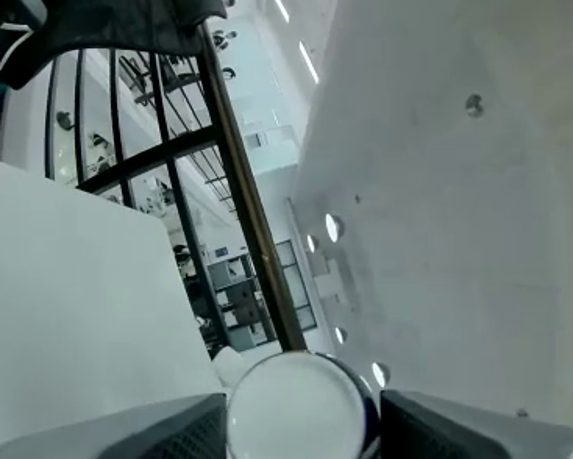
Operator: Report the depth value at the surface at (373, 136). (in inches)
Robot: I'd say 144.4 in.
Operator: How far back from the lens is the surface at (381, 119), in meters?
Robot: Roughly 3.254 m from the viewpoint.
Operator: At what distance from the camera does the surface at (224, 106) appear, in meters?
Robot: I'd say 0.778 m.
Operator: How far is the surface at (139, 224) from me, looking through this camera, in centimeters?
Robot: 45.7 cm from the camera.
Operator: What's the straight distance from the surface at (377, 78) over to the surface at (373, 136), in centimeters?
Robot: 118.8 cm
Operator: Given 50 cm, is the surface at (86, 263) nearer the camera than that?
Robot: yes
